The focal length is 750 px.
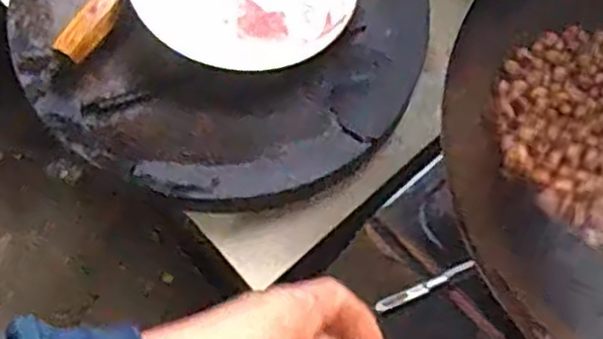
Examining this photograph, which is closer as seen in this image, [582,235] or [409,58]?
[582,235]

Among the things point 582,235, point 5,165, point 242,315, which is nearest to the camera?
point 242,315

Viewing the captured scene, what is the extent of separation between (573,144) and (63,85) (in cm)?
41.0

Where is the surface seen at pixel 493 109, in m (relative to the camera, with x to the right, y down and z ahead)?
(0.142, -0.045, 0.559)

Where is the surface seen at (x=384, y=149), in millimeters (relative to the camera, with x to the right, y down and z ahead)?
(72, -18, 658)

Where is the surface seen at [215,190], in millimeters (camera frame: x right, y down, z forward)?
(-68, 16, 602)

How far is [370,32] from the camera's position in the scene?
0.658 metres

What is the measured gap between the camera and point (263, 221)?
2.111 ft

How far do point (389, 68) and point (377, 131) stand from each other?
0.059 m

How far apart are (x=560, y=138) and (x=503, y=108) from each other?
48 mm

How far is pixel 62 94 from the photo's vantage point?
627 millimetres

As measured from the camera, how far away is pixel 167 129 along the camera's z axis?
2.028 feet

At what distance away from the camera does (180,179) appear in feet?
1.991

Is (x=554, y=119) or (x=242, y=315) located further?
(x=554, y=119)

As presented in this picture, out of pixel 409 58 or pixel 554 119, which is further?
pixel 409 58

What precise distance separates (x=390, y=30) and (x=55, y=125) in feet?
0.977

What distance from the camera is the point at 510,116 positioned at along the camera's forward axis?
0.559 metres

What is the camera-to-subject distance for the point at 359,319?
41.5cm

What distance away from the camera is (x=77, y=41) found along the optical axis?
23.97 inches

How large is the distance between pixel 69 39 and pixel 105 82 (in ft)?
0.155

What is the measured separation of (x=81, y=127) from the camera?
0.623 m

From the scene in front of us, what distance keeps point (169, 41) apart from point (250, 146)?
0.109 m

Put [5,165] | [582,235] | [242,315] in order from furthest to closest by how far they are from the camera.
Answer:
[5,165]
[582,235]
[242,315]
